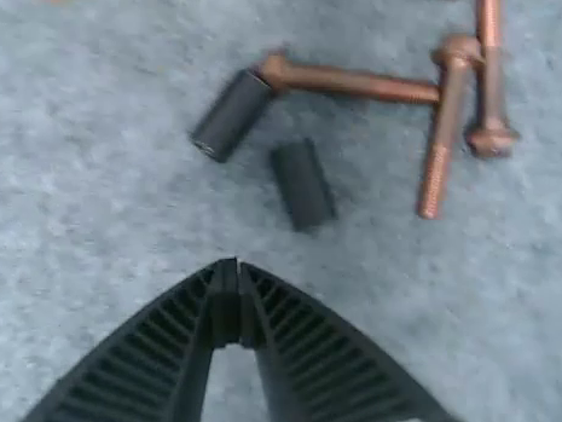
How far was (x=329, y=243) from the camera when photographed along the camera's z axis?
225 mm

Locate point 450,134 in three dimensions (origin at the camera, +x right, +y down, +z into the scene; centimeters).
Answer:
(6.9, -3.1, 22.2)

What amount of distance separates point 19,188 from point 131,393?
152 mm

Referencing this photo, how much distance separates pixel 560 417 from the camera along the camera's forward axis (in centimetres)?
23.3

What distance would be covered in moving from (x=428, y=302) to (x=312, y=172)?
0.243 feet

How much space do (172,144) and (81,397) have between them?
5.69 inches

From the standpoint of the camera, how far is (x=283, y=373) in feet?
0.30

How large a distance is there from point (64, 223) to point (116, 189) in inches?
0.94

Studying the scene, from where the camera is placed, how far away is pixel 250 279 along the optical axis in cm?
12.1

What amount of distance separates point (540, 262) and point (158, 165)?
164 mm

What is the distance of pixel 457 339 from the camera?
0.751 ft

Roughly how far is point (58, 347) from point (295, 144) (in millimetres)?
120

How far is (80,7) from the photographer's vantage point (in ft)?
0.71

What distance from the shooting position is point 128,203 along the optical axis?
0.712 feet

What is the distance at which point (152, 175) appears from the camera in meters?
0.22

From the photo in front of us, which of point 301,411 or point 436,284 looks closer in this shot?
point 301,411

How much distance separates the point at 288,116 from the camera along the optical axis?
225 millimetres

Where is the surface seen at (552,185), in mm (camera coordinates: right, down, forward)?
(116, -11, 235)

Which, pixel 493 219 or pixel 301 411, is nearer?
pixel 301 411

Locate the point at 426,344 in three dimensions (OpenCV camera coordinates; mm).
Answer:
(59, 54, 228)
